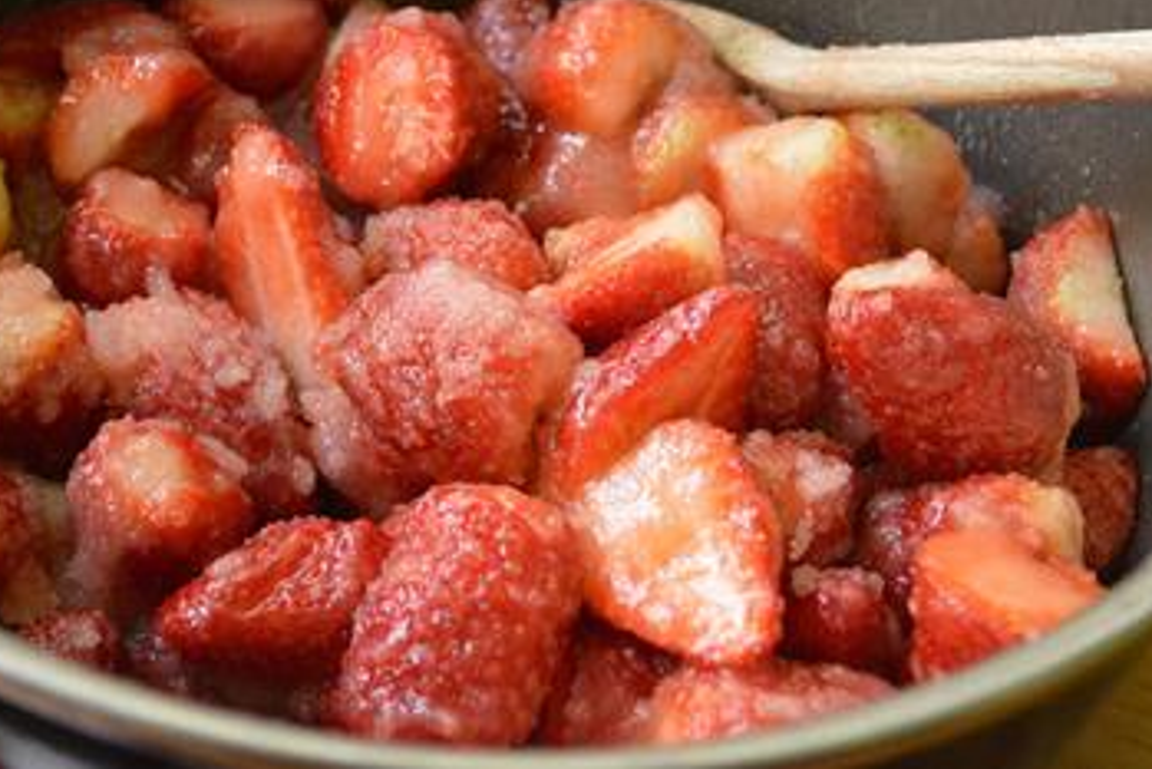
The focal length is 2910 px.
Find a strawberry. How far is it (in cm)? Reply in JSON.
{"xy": [434, 384], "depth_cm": 36.1}
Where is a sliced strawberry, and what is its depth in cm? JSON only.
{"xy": [282, 245], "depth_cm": 38.7}
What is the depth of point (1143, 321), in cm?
38.6
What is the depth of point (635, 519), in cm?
34.5
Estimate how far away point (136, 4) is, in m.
0.424
